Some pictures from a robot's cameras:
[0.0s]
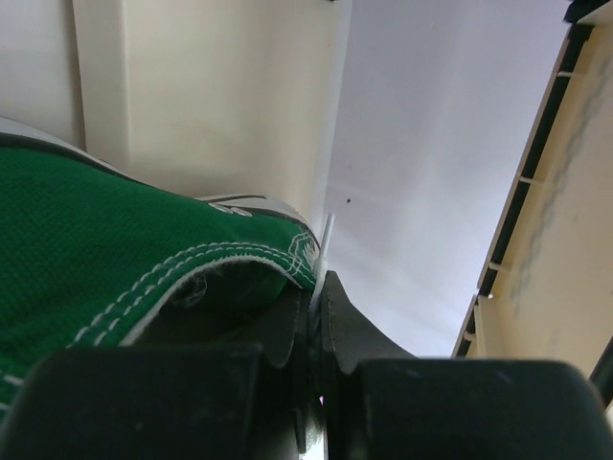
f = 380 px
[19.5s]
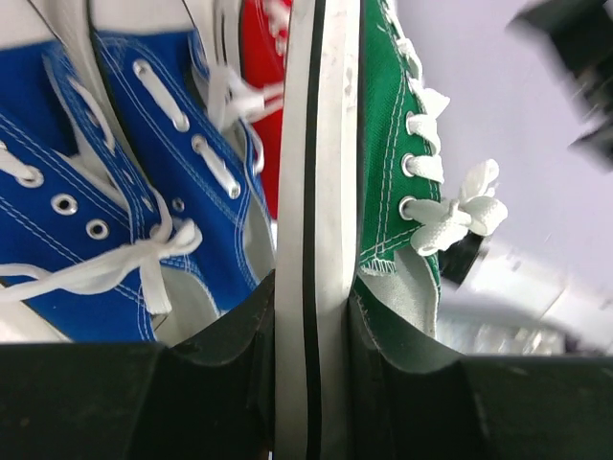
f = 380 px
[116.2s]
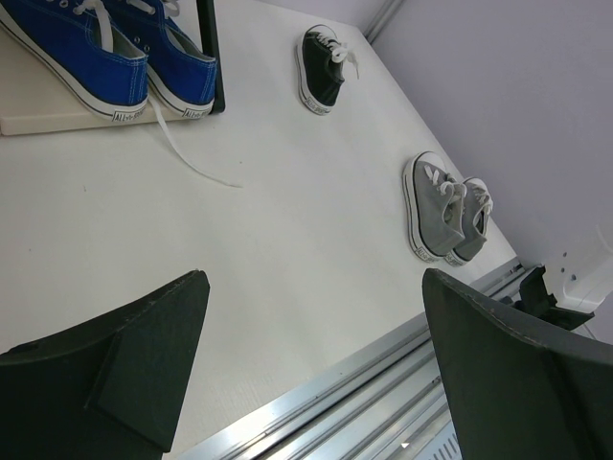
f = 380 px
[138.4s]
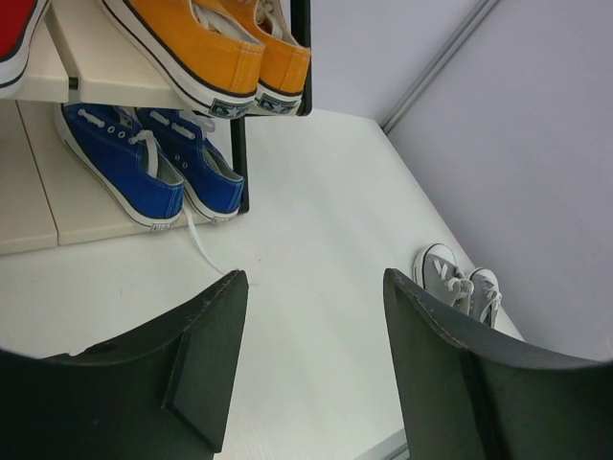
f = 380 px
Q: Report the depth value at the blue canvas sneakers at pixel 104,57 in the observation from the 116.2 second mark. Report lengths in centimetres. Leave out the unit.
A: 36.7
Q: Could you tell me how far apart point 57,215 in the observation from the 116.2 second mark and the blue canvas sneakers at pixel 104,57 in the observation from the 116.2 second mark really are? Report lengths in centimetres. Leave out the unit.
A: 16.2
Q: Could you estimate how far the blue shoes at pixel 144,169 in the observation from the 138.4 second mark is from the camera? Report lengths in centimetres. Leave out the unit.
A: 45.1
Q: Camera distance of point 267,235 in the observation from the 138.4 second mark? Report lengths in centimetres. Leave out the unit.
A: 60.6
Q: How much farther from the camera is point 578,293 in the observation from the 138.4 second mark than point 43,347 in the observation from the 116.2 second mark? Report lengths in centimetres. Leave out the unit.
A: 69.9
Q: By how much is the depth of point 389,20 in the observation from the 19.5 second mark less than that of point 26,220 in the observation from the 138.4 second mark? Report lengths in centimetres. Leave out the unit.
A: 25.7
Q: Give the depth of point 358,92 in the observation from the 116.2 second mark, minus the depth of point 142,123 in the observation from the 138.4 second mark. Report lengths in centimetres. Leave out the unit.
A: 27.9
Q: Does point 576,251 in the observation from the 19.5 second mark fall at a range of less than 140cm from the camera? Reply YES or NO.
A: YES
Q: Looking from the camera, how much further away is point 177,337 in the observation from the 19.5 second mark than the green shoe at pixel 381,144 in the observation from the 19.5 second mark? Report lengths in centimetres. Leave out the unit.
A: 6.2
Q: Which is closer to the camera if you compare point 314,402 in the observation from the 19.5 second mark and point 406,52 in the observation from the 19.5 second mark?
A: point 314,402 in the observation from the 19.5 second mark
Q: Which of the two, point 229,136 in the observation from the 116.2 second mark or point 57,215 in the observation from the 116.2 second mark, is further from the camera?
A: point 229,136 in the observation from the 116.2 second mark
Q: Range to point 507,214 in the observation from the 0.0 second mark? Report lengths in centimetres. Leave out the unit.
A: 31.9
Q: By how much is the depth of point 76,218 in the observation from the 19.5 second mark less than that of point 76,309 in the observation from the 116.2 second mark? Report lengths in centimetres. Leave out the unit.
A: 15.6
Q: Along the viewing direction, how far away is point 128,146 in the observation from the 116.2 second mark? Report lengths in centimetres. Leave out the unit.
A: 43.7
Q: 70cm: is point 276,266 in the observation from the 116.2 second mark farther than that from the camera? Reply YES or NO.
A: NO
